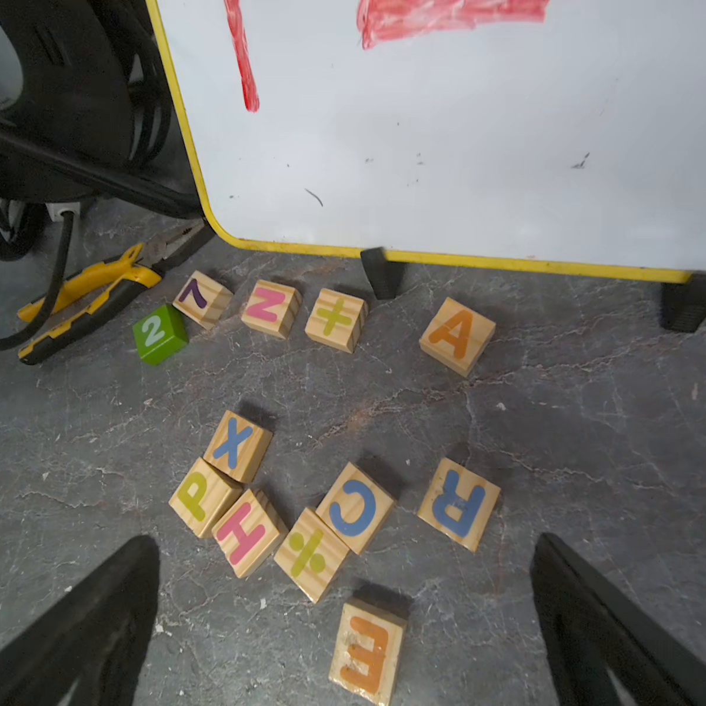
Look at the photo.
[request] Along the direction of approach, how far does the block @ (455, 336) lie ahead of the tips?
A: 13.3 cm
B: 22.9 cm
[reply] A
[request] I need to line up with the block @ (455, 336). How far sideways?
A: 5.9 cm to the right
B: 5.9 cm to the left
[reply] A
